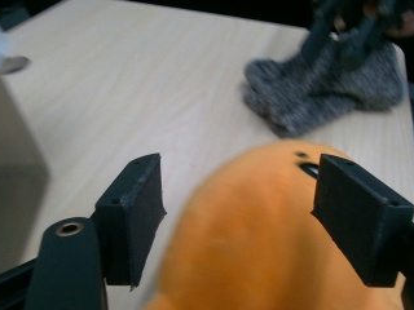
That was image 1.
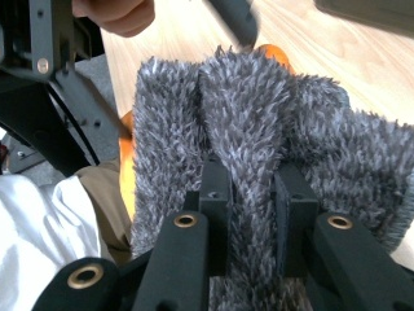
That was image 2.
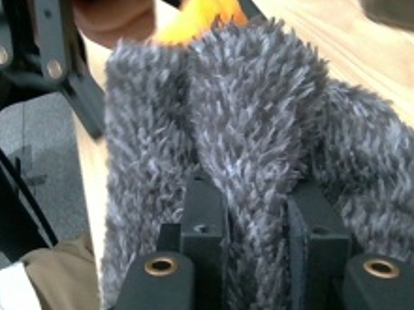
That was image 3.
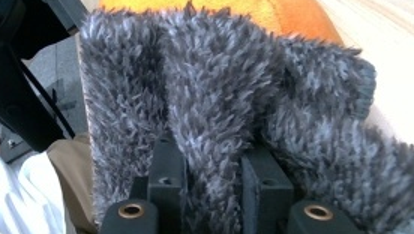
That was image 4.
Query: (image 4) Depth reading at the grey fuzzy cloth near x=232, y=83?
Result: Approx. 8.7 cm
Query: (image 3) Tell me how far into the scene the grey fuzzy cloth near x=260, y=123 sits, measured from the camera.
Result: Approx. 8.5 cm
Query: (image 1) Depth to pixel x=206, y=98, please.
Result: Approx. 33.9 cm
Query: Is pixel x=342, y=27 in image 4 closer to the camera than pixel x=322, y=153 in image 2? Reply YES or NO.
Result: NO
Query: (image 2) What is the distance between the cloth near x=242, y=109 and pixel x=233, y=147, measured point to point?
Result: Approx. 1.2 cm
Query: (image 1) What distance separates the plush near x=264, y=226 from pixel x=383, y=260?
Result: Approx. 5.8 cm
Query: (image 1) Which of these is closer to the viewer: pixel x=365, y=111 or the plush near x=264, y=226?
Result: The plush near x=264, y=226
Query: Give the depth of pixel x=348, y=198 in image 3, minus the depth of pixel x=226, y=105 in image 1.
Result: -23.6 cm
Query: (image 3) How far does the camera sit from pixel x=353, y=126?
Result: Approx. 9.0 cm
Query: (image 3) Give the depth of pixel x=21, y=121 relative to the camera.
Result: Approx. 170.1 cm
